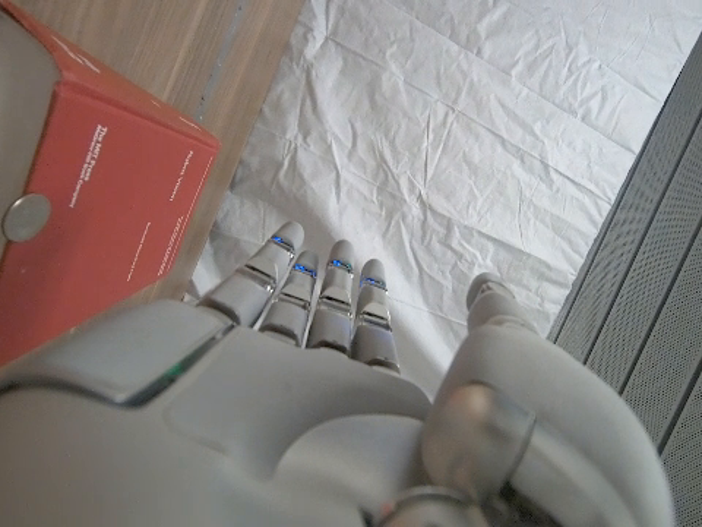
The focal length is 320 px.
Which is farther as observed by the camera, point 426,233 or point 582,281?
point 582,281

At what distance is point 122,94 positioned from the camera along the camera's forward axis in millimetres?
209

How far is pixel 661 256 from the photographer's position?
4.044ft

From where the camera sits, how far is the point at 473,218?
728mm

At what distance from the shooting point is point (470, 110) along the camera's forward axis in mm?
693

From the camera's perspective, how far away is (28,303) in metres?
0.202

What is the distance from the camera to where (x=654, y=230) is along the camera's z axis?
129.6 centimetres

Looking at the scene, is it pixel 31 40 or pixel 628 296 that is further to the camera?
pixel 628 296

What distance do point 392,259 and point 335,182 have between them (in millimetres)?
199

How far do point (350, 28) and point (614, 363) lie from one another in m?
1.499

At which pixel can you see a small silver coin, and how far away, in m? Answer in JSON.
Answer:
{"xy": [25, 217], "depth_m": 0.174}

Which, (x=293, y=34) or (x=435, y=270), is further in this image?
(x=435, y=270)

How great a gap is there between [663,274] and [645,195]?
384mm

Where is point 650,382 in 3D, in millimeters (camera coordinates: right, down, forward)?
(1132, 416, 1115)

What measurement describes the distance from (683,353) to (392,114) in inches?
51.47

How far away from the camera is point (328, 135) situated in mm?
661

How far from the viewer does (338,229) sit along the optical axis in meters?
0.679

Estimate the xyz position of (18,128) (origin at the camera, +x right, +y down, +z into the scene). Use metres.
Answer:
(-0.151, -0.057, 0.165)
